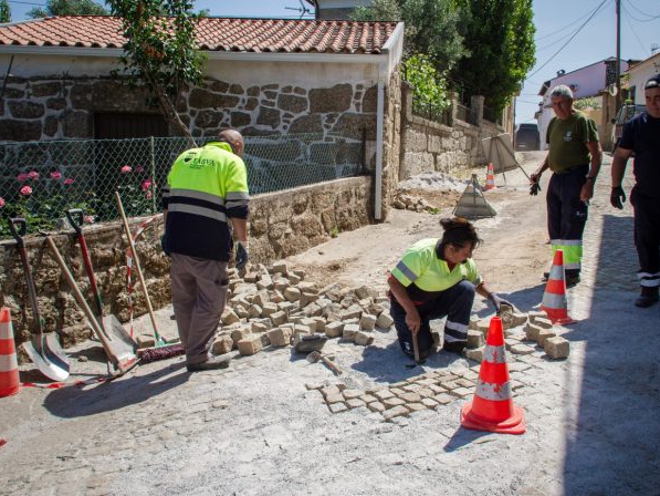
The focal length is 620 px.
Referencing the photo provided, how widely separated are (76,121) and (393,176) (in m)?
5.70

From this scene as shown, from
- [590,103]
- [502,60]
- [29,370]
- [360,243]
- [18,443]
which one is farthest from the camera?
[590,103]

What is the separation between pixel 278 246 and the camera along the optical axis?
766 cm

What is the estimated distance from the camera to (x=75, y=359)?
4.92 m

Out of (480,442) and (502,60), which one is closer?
(480,442)

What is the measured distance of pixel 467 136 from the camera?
2083 centimetres

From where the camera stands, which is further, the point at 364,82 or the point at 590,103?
the point at 590,103

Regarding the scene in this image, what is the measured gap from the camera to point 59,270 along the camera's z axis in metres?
4.94

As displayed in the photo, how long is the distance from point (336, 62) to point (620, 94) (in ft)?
89.6

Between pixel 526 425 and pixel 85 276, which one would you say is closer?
pixel 526 425

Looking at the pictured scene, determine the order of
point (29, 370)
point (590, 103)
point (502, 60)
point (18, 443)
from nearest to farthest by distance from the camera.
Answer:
point (18, 443), point (29, 370), point (502, 60), point (590, 103)

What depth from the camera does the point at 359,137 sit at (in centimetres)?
1058

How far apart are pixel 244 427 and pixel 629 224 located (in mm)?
7749

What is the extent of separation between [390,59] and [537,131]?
4000 centimetres

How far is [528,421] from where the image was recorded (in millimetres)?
3296

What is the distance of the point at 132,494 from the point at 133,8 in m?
7.82

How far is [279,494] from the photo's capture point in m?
2.81

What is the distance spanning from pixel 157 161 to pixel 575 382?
683cm

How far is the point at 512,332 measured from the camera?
4.64 meters

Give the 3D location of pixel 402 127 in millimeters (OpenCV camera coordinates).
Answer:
(1538, -2521, 12940)

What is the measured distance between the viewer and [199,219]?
4.38m

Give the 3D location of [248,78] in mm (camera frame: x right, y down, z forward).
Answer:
(-1400, -2919, 10723)

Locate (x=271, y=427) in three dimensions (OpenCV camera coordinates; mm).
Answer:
(-325, 1003, 3473)
